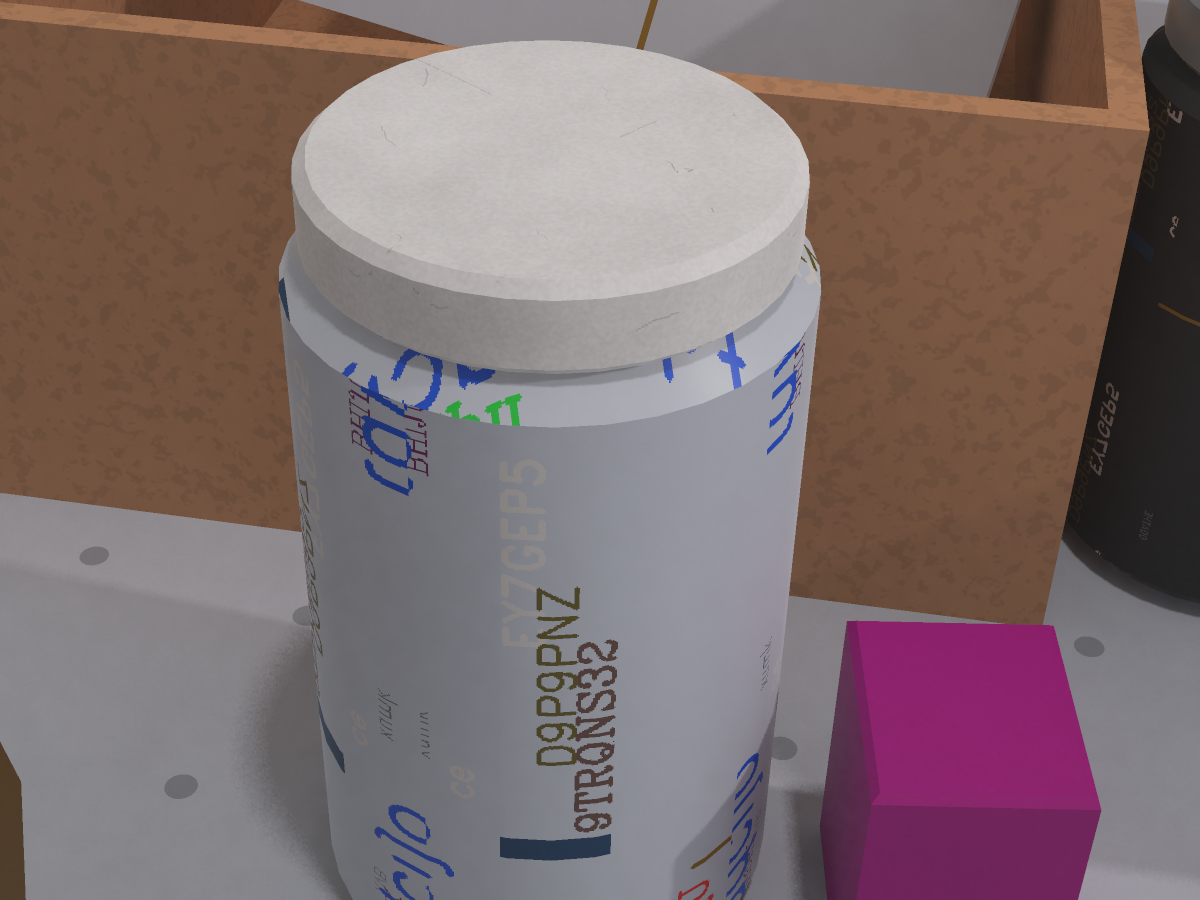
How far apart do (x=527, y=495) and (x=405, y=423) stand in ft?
0.064

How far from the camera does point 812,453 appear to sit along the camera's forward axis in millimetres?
398

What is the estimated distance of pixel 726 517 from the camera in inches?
10.99

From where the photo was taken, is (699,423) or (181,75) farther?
(181,75)

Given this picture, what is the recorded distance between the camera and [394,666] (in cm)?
29.4

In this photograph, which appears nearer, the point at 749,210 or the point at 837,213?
the point at 749,210

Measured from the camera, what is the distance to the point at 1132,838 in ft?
1.209

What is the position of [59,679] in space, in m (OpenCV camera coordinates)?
(-0.111, 0.047, 0.397)

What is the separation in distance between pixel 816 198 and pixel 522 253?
12.1 centimetres

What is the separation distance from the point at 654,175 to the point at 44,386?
201 mm

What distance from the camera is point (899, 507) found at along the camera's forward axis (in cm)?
40.2

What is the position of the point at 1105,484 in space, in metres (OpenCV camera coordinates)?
(0.110, 0.007, 0.417)

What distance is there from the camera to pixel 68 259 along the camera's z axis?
0.401m

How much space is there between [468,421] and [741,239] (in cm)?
4.4

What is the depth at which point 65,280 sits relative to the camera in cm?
40.5

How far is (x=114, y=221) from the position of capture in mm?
393

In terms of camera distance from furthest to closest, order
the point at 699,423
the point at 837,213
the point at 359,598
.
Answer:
the point at 837,213 > the point at 359,598 > the point at 699,423
